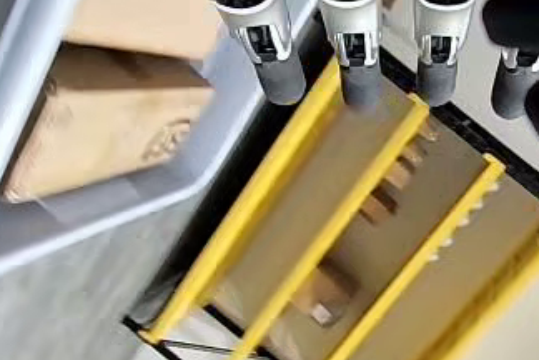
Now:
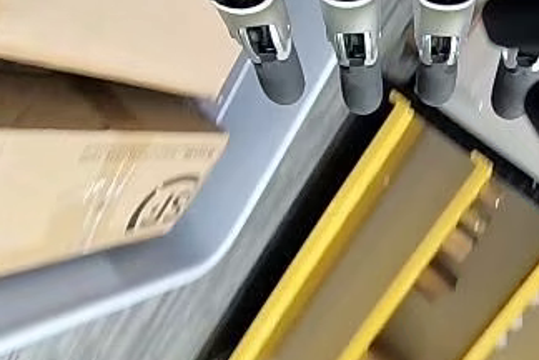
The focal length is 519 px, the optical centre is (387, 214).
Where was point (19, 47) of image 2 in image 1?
[83, 26]
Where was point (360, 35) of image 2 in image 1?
on the gripper
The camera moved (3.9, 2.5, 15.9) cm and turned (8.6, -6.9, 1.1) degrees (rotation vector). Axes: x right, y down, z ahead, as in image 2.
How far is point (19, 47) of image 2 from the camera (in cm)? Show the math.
In image 1: (83, 26)
Lens distortion: small
With the camera's turn undone = (83, 26) rotated by (-8.6, 6.9, -1.1) degrees = (169, 123)
Shift in x = 169 - 19 = 150 px
Pixels from centre = 169 - 387 = -218 px
Depth = (focal length × move right - pixels from centre × move ahead) / shift = (519 × 3.9 - (-218) × 15.9) / 150 = (2024.1 - (-3466.2)) / 150 = 5490.3 / 150 = 36.6 cm
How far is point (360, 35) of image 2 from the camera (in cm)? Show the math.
In image 1: it moves with the camera, so can't triangulate
Depth ≈ 16.0 cm
